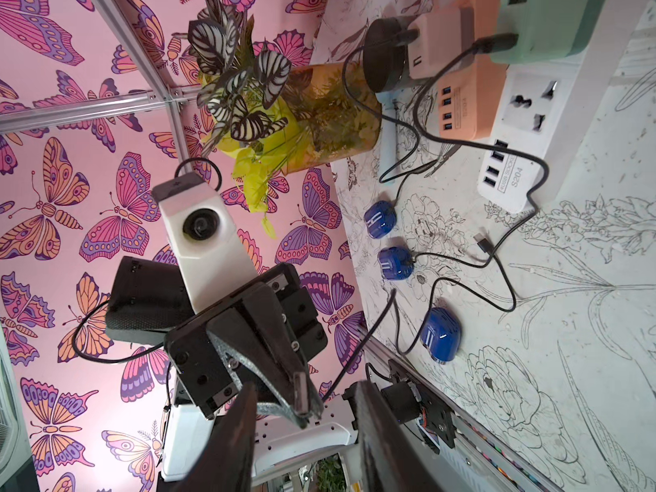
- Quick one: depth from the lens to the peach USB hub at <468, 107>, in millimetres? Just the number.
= 259
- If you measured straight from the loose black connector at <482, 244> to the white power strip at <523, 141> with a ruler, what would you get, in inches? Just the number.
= 5.0
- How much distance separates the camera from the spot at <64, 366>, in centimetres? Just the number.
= 69.9
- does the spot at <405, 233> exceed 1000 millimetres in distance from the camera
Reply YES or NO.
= NO
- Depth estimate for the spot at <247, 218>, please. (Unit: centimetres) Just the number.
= 80.4
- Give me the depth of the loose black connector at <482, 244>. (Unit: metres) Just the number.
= 0.323
